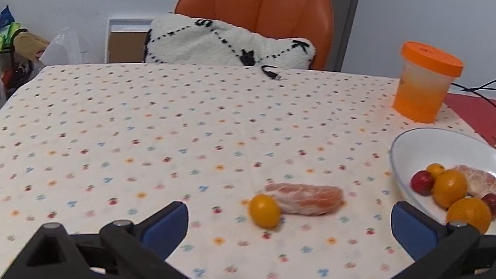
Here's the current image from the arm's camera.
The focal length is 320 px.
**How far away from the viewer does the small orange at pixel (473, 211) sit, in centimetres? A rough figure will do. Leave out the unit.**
24

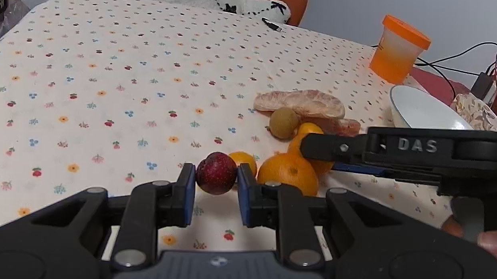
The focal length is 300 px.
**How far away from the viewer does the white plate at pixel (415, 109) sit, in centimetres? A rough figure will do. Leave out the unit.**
37

